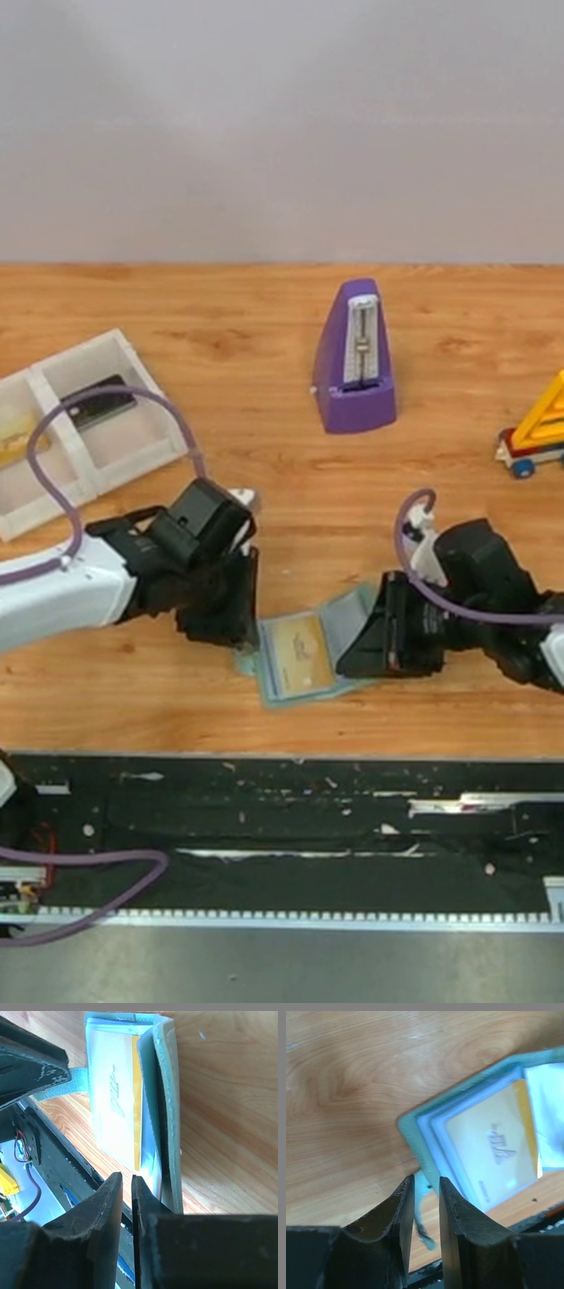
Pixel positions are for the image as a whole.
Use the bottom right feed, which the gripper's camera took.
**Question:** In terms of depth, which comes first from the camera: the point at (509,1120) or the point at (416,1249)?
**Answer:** the point at (509,1120)

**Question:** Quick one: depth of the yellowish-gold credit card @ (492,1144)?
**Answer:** about 15.9 cm

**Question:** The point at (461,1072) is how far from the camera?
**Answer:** about 14.4 cm

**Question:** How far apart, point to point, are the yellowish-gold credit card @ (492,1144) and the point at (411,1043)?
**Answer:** about 7.7 cm

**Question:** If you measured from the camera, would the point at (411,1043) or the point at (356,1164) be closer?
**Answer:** the point at (411,1043)

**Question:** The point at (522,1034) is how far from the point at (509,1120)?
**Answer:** about 5.0 cm

